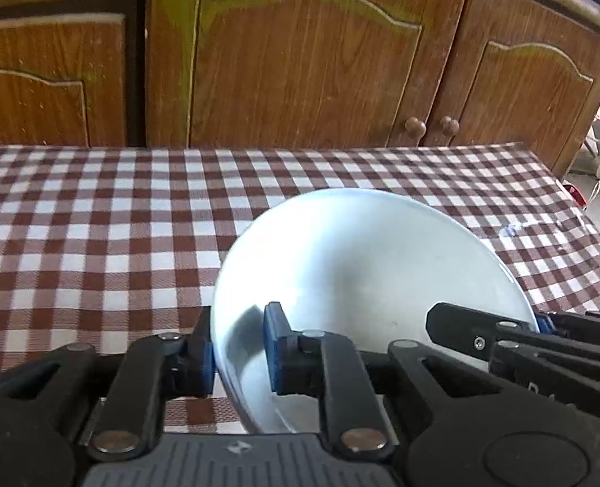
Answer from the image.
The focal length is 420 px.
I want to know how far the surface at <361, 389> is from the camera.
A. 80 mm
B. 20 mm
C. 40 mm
A.
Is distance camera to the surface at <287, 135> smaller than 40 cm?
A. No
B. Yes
A.
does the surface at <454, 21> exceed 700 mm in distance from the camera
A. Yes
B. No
B.
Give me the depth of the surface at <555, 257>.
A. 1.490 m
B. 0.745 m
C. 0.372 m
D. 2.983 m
C.
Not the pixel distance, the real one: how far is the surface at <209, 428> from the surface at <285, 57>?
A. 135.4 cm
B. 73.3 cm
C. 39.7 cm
C.
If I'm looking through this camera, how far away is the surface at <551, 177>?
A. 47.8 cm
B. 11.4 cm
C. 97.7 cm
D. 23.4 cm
A.
